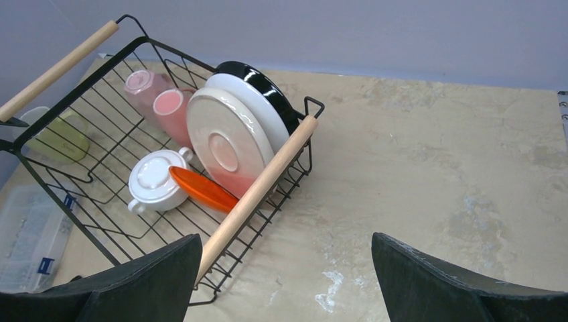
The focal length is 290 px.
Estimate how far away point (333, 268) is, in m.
0.462
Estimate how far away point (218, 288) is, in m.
0.460
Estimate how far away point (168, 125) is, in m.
0.524
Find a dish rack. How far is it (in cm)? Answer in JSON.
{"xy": [119, 120], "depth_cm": 69.0}
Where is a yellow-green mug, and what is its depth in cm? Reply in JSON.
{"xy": [59, 141], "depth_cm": 57.4}
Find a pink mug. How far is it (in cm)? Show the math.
Pixel: (170, 103)
Endpoints: (171, 137), (174, 88)
Size in pixels = √((174 − 171)² + (137 − 88)²) = 49 px
True size ≈ 9.0 cm
Distance from the camera = focal length × true size ÷ size in pixels = 290 × 9.0 ÷ 49 = 53.3 cm
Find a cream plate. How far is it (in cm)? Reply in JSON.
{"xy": [230, 140], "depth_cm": 44.6}
